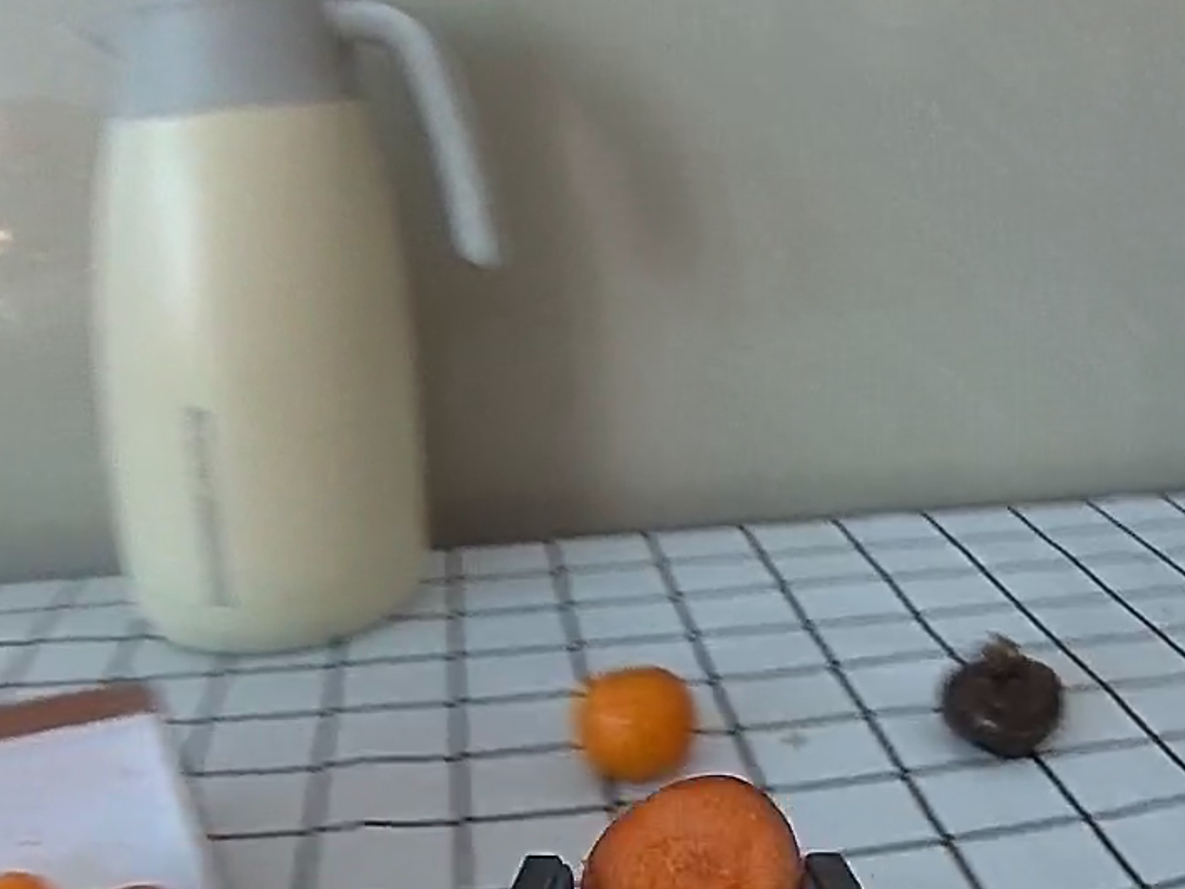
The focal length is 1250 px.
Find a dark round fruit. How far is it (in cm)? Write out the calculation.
Pixel: (998, 700)
Endpoints: (954, 670), (1051, 732)
Apparent size = √((1051 - 954)² + (732 - 670)²) = 115 px
Actual size ≈ 3.9 cm
Distance from the camera = focal length × actual size / apparent size = 1250 × 3.9 / 115 = 42.4 cm
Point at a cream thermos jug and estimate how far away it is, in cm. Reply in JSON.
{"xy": [253, 337], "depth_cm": 44.7}
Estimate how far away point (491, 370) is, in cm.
60.8
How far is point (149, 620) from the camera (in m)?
0.50
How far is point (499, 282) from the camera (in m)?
0.59
